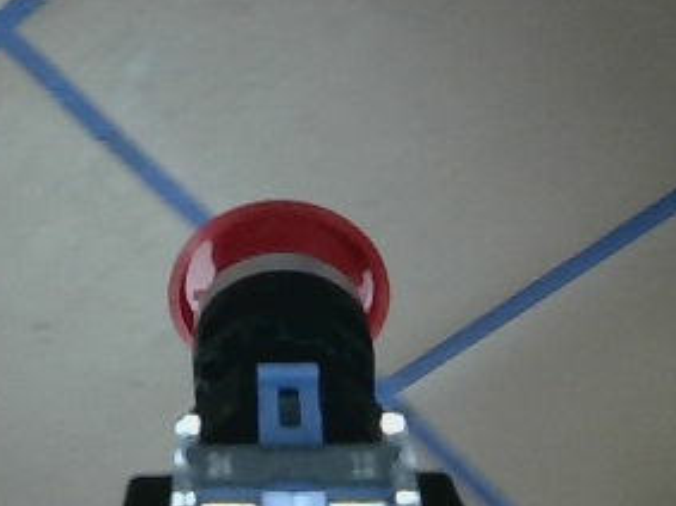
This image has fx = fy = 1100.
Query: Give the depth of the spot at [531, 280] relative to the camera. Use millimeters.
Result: Depth: 503 millimeters.
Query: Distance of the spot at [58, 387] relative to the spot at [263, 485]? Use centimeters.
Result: It comes to 38.8 centimeters.
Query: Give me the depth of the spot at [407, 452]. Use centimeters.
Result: Close to 15.3 centimeters.
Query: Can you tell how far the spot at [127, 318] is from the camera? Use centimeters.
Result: Depth: 49.1 centimeters.
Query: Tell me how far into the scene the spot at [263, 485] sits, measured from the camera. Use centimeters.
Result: Somewhere near 13.9 centimeters.
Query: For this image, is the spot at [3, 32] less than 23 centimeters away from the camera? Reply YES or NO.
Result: NO
